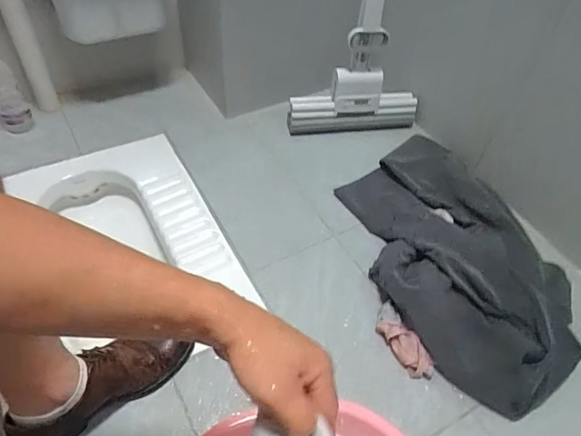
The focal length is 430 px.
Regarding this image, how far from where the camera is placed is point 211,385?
2.305 ft

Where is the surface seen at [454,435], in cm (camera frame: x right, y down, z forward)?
(26.1, 34.5, 69.2)

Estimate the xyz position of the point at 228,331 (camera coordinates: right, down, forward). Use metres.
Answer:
(-0.045, 0.083, 0.319)

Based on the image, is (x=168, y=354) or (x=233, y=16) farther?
(x=233, y=16)

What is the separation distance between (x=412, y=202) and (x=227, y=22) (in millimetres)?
701

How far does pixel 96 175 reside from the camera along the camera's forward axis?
3.359 ft

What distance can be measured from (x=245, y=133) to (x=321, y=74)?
34.9cm

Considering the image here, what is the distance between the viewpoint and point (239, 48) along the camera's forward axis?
1272 mm

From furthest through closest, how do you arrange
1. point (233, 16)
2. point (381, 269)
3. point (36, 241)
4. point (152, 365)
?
1. point (233, 16)
2. point (381, 269)
3. point (152, 365)
4. point (36, 241)

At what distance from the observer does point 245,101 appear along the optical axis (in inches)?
59.44

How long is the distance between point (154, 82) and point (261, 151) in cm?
38.8

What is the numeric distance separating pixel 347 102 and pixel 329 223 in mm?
343

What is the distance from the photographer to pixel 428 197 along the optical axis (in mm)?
969

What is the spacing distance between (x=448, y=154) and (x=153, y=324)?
86.9 cm

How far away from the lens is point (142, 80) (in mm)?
1205

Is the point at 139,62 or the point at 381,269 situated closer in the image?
the point at 381,269

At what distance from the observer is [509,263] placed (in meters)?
0.793

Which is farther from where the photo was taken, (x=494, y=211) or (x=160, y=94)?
(x=160, y=94)

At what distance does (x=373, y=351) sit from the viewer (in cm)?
76.7

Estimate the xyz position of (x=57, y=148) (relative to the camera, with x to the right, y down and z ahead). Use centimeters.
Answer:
(-55.7, -16.6, 103.9)

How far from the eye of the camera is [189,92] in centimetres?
120.6

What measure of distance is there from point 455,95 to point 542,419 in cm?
80.1

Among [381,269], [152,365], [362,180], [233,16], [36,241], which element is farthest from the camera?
[233,16]
